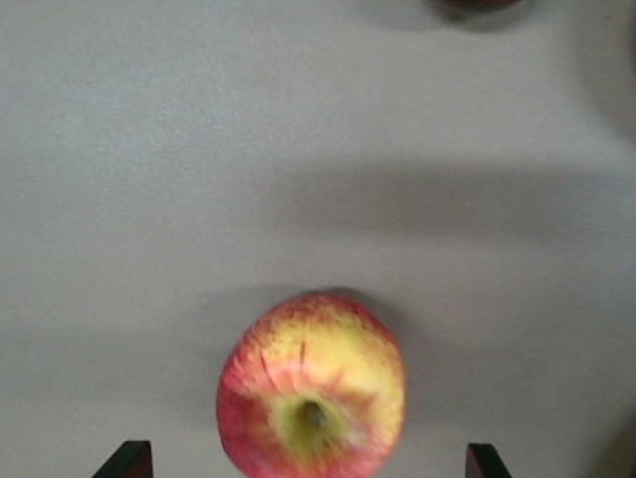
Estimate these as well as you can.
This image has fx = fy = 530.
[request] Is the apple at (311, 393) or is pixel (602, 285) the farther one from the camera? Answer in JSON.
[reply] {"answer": "pixel (602, 285)"}
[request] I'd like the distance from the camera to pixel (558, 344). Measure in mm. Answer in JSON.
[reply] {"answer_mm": 236}
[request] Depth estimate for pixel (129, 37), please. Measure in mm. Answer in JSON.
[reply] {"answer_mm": 231}
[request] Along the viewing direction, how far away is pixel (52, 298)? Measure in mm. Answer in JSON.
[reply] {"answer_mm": 250}
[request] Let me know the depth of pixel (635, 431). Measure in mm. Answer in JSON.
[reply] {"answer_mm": 239}
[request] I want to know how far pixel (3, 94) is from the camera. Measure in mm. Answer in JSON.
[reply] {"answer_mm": 238}
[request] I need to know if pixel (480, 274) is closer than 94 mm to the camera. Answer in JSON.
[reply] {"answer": false}
